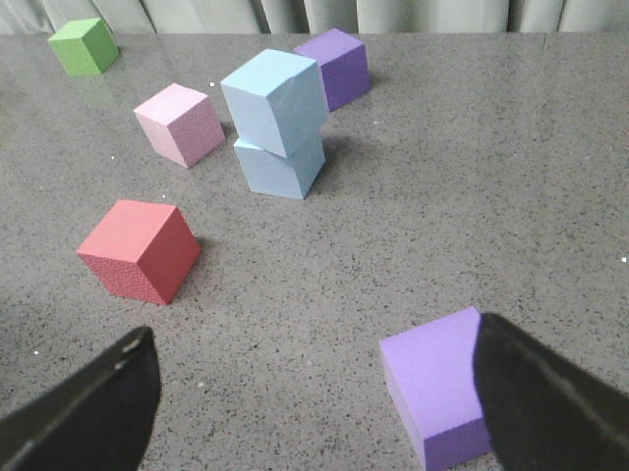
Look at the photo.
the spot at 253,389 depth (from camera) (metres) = 0.345
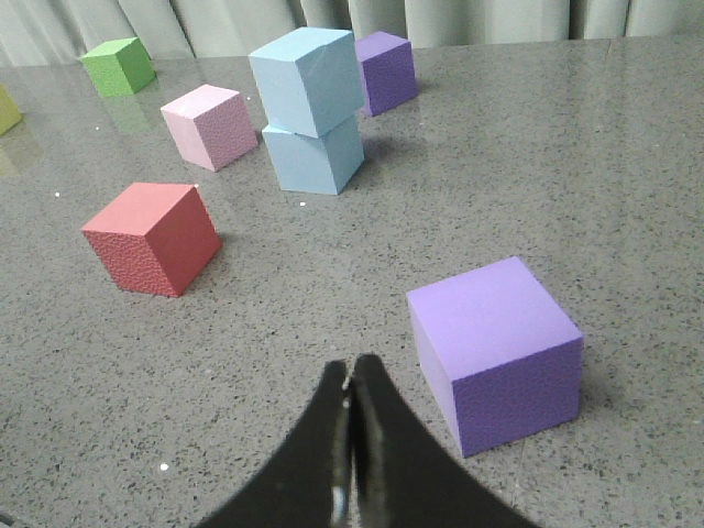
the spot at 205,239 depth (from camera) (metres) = 0.426
